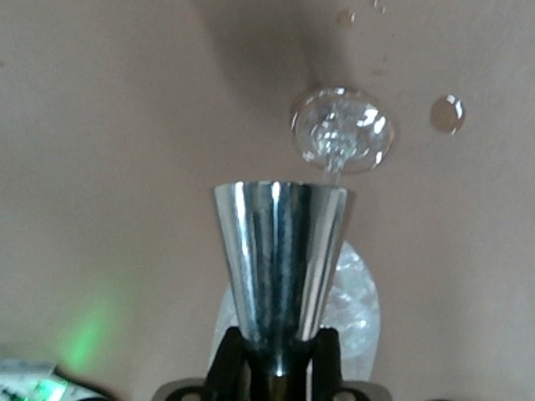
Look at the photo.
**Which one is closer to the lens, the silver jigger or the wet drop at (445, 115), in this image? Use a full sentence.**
In the depth comparison of the silver jigger and the wet drop at (445, 115), the closer one is the silver jigger.

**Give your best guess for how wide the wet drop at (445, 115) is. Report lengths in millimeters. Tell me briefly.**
The wet drop at (445, 115) is roughly 21 mm across.

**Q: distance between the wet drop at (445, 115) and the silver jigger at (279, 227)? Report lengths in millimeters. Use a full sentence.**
The straight-line distance between the wet drop at (445, 115) and the silver jigger at (279, 227) is 225 mm.

